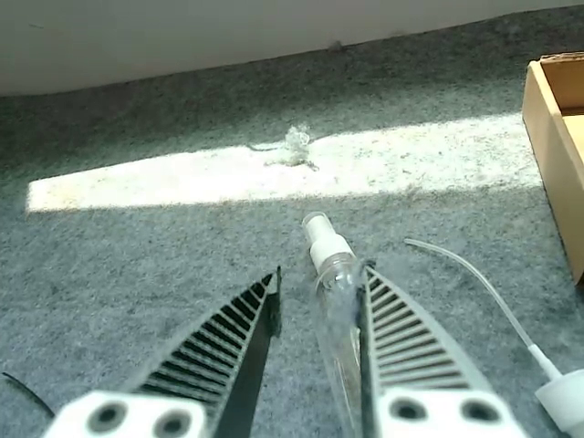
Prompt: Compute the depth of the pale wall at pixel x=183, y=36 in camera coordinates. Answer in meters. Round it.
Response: About 0.44 meters from the camera.

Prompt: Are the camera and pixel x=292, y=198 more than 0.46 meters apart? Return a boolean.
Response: False

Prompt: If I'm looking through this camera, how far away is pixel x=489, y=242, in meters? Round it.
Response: It's about 0.24 meters away.

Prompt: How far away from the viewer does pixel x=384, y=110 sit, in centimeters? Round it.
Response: That's 34 centimeters.

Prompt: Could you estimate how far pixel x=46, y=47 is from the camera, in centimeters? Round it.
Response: Looks like 46 centimeters.

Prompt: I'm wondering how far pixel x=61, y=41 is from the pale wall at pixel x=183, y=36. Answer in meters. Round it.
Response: Around 0.14 meters, point to point.

